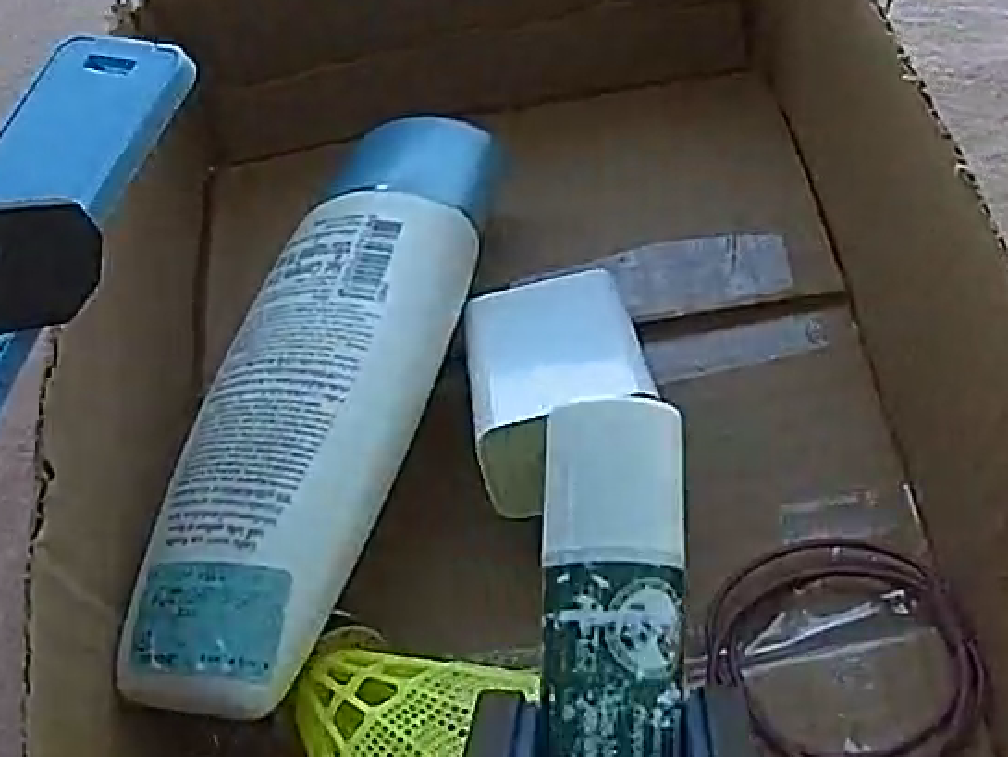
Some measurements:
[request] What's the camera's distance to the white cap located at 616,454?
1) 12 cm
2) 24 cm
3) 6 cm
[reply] 1
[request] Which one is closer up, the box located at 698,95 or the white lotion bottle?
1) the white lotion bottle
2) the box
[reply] 1
